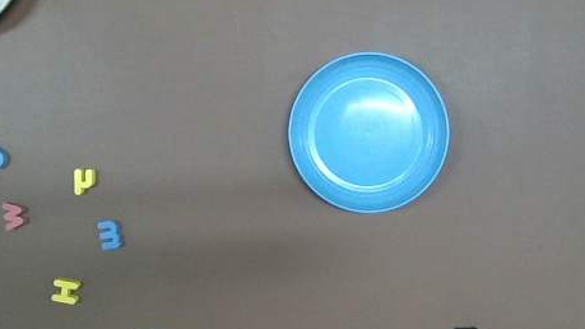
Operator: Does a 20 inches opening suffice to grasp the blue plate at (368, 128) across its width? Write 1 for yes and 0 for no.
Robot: 1
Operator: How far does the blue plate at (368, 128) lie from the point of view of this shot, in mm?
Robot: 623 millimetres
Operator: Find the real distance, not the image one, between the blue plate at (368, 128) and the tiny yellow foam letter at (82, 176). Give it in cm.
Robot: 37 centimetres
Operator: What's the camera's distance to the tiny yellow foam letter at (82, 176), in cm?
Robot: 63 centimetres
